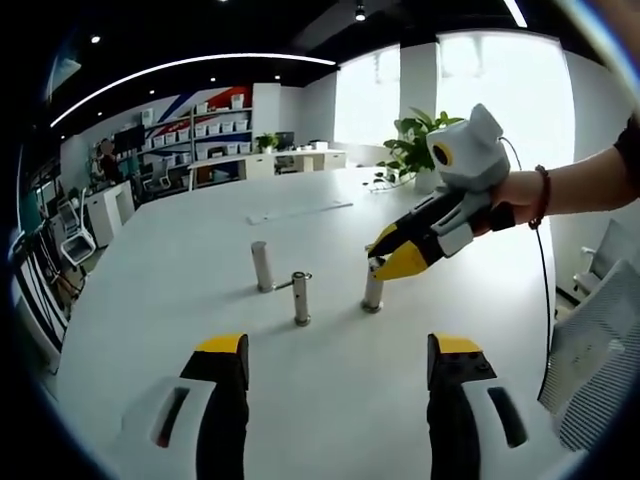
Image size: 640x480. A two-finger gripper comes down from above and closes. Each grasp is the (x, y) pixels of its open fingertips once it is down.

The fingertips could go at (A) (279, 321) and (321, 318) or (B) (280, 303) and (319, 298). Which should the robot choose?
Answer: B

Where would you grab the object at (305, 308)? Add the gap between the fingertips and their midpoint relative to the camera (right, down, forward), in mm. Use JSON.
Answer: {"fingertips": [[283, 300], [317, 298]], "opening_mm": 35, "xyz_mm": [-33, 57, 206]}

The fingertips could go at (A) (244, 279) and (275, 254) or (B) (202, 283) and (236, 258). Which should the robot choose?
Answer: A

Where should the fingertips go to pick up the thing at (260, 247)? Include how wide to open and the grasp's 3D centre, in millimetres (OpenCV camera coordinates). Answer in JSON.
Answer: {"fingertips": [[237, 271], [288, 261]], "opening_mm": 67, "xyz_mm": [-87, 29, 252]}

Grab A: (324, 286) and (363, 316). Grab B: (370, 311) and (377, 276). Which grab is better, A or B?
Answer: B

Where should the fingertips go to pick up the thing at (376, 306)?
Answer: [[354, 288], [391, 294]]

